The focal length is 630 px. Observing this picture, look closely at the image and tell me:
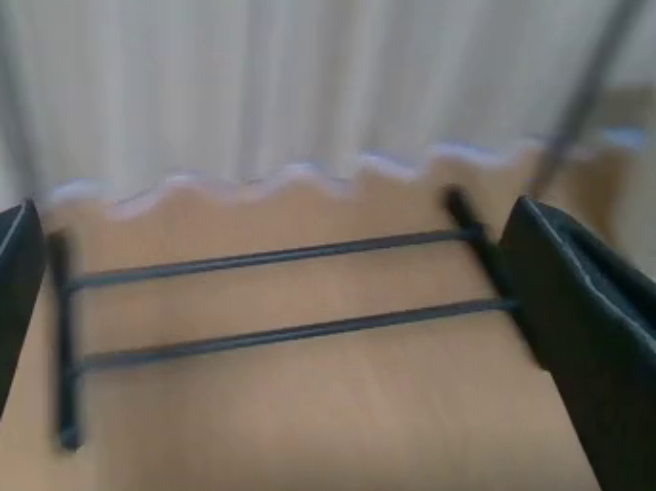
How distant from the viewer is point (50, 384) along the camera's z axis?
0.87m

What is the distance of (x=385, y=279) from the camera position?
1.12m

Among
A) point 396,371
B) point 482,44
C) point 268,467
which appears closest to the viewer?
point 268,467

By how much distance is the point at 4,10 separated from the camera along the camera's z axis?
0.86 m

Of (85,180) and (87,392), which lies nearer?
(87,392)

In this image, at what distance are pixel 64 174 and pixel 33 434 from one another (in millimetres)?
519

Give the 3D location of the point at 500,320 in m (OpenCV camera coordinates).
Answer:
(0.280, 0.123, 1.092)

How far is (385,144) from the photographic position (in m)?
1.29

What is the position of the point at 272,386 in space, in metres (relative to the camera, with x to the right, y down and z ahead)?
(-0.084, 0.211, 0.937)

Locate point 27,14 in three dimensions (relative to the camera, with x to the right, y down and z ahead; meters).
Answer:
(-0.452, -0.352, 0.888)

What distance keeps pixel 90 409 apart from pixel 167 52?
583 millimetres

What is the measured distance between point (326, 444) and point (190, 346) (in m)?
0.25

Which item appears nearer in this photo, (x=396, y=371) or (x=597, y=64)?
(x=396, y=371)

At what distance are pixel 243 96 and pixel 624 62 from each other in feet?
2.43

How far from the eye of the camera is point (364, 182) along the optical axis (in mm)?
1298

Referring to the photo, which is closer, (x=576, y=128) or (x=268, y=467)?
(x=268, y=467)

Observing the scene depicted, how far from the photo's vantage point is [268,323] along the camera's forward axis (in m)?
1.02

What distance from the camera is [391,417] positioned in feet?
3.07

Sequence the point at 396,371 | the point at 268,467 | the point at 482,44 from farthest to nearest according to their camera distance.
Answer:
the point at 482,44, the point at 396,371, the point at 268,467

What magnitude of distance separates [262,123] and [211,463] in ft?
1.90

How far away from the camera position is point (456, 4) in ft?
3.44

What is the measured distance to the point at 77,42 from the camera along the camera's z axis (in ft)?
3.03

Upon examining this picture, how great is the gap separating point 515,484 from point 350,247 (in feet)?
1.51
